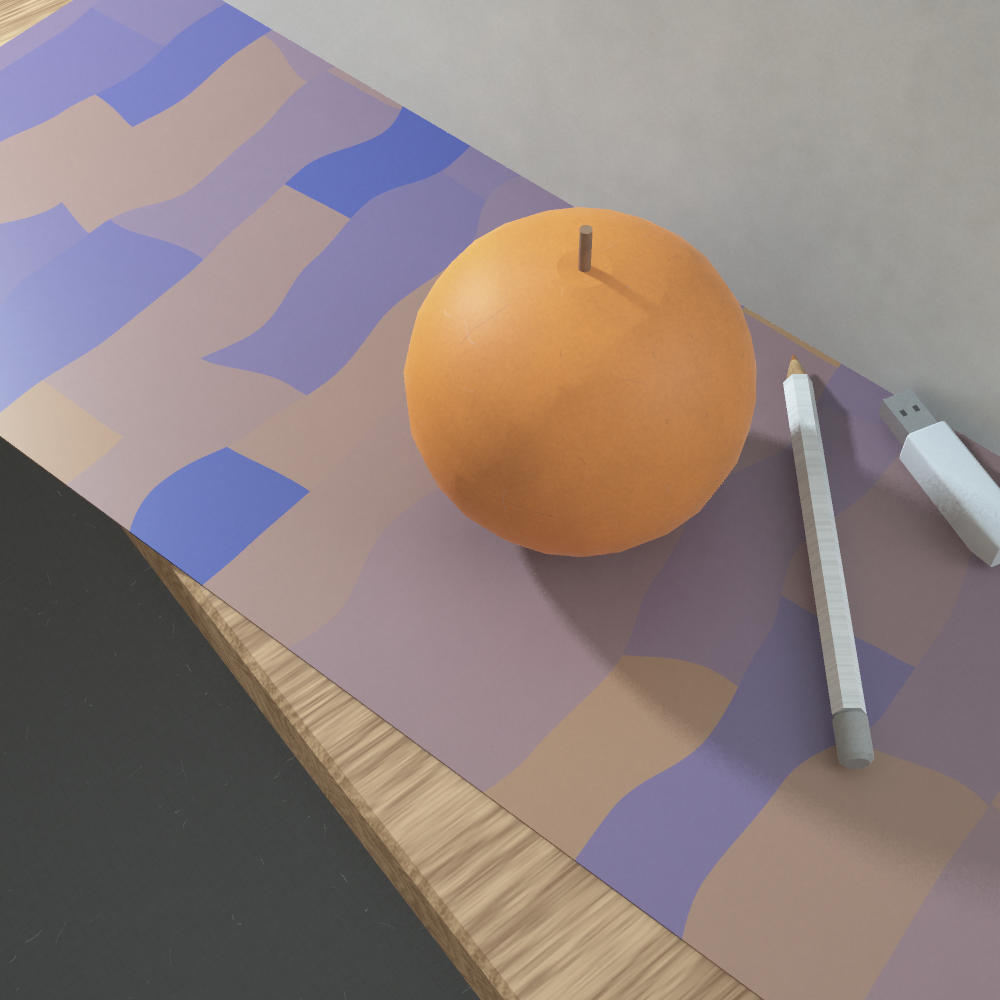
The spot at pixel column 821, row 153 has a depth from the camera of 11.8 inches.
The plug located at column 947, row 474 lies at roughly 12.1 inches from the camera.
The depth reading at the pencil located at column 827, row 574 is 11.7 inches.
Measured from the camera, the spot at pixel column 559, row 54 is 13.4 inches away.
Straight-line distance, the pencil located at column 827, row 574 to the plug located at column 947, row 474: 1.5 inches.
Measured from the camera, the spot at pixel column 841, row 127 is 11.5 inches away.
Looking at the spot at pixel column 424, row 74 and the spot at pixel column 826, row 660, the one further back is the spot at pixel column 424, row 74.
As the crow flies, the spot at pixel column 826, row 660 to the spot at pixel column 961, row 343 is 3.2 inches.
